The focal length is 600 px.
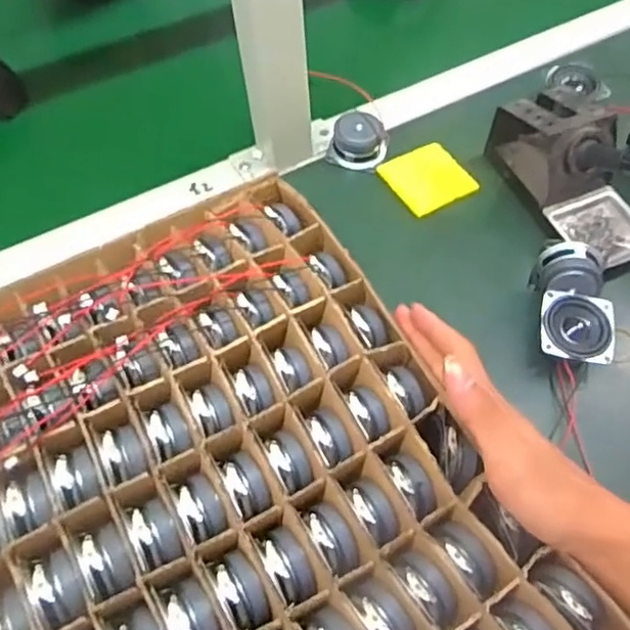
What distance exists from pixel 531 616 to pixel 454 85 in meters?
0.49

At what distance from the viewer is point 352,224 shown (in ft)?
1.72

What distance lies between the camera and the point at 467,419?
0.30 metres

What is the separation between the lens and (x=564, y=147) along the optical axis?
0.46m

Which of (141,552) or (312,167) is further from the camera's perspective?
(312,167)

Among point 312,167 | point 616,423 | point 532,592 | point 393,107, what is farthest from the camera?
point 393,107

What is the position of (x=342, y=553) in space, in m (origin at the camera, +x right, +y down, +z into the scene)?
(0.016, 0.137, 0.342)

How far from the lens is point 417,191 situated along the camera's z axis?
20.62 inches

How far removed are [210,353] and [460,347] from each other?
0.525 feet

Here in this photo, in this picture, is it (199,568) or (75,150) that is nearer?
(199,568)

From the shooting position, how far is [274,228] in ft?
1.50

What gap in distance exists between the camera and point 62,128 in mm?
675

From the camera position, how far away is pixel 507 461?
0.964 feet

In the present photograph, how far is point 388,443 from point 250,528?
9.3 cm

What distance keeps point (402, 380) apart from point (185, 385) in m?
0.14

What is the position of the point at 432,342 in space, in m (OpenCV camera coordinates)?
(0.075, 0.018, 0.378)

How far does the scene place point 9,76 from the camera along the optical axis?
24.41 inches

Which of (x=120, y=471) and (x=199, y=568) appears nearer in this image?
(x=199, y=568)

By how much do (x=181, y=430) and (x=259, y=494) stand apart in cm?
6.7

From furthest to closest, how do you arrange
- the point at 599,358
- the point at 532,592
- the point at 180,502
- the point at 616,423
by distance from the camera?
the point at 616,423, the point at 599,358, the point at 180,502, the point at 532,592

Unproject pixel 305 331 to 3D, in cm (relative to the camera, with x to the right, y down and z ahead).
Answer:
(-0.5, 1.2, 40.3)

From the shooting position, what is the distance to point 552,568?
32.7cm

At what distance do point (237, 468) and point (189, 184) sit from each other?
28.7cm
